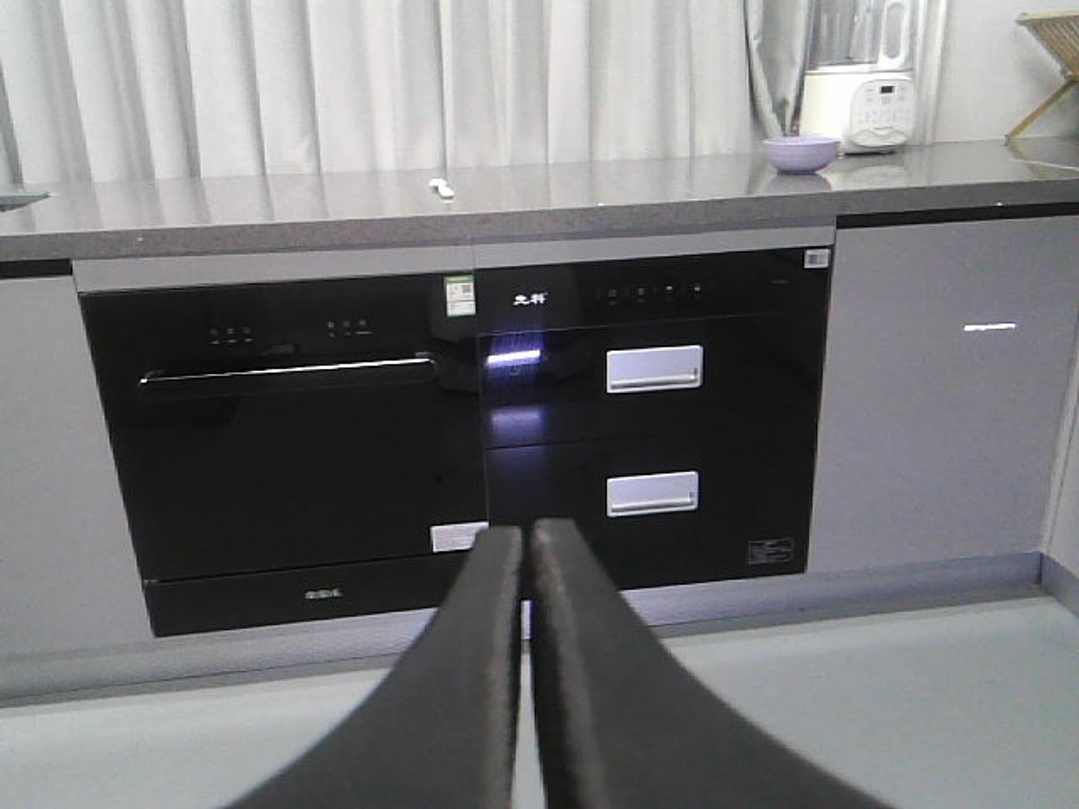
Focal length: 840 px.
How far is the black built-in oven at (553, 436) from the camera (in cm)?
138.9
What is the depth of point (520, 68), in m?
1.799
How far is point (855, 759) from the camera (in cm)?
133.8
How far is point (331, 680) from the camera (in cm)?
154.2
